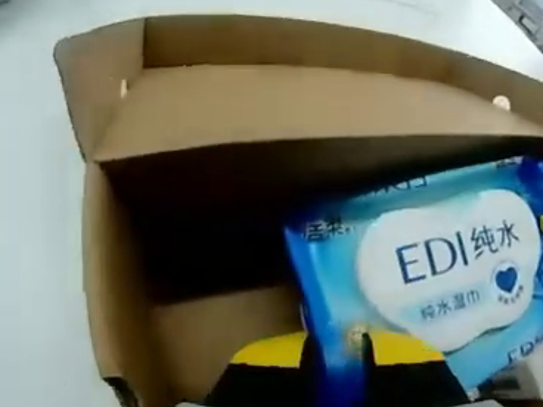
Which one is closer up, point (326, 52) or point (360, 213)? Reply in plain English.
That would be point (360, 213).

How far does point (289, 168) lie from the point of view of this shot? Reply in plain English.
The depth is 116 millimeters.

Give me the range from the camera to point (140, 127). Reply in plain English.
Around 107 millimeters.

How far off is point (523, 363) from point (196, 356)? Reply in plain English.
Looks like 165 millimeters.

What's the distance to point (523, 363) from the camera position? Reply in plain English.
Its depth is about 101 millimeters.

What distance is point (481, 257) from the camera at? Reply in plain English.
Somewhere near 124 millimeters.

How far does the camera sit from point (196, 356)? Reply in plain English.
Roughly 144 millimeters from the viewpoint.

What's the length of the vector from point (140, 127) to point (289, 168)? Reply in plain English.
It's about 59 millimeters.

